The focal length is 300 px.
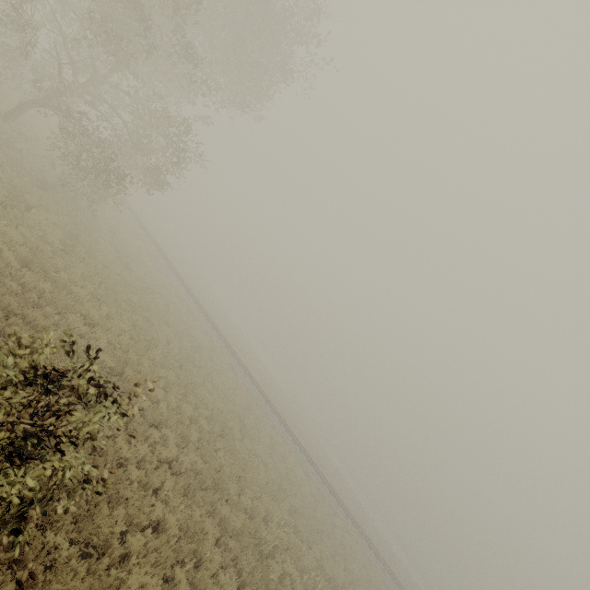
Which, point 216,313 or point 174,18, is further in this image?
point 216,313

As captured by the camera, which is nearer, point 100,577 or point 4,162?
point 100,577

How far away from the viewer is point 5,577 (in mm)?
4117

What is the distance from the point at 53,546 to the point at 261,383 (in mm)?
29724

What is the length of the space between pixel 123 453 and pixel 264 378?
1281 inches

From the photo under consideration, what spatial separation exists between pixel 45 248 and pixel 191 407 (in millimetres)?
8094

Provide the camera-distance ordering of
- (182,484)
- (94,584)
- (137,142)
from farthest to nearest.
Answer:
1. (137,142)
2. (182,484)
3. (94,584)

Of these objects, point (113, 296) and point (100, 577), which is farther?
point (113, 296)

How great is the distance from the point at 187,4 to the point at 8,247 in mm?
11242

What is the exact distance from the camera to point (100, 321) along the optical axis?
10.4 metres

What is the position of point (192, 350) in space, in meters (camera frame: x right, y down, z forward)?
(-6.47, 3.51, 18.56)

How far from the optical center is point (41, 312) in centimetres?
790

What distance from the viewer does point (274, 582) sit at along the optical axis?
9.31 m

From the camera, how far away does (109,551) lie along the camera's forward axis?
18.3 feet

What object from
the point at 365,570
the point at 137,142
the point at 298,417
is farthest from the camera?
the point at 298,417

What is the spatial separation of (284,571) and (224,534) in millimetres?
3694

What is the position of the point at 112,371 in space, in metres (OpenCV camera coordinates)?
(-6.05, 2.54, 9.75)

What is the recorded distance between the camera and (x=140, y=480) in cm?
759

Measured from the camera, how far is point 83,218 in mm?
16938

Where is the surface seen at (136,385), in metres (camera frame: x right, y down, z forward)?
(-2.47, 1.42, 4.61)
